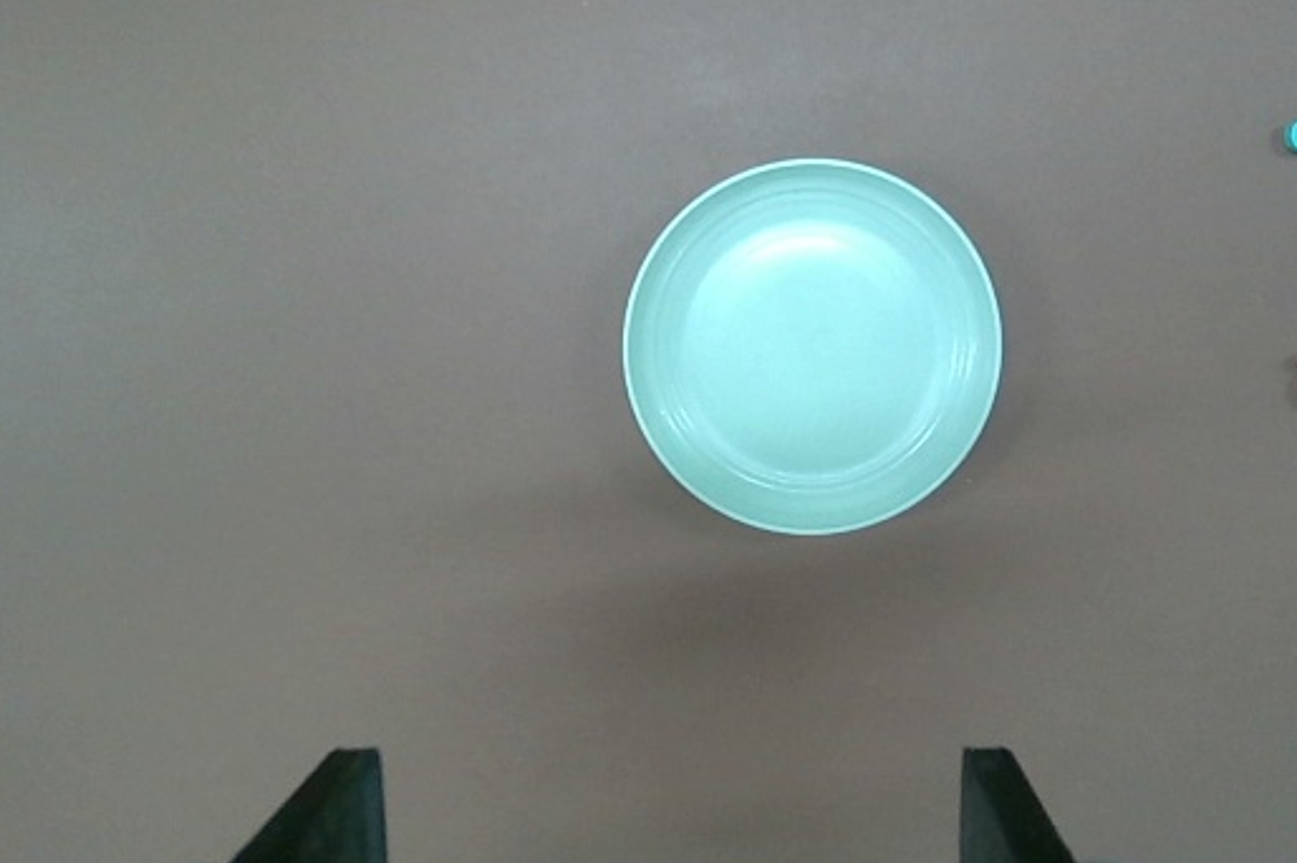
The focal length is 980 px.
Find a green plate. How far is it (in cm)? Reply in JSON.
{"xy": [816, 331], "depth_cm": 53.1}
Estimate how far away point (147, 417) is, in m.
0.552
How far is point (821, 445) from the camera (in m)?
0.539
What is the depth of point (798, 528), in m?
0.526
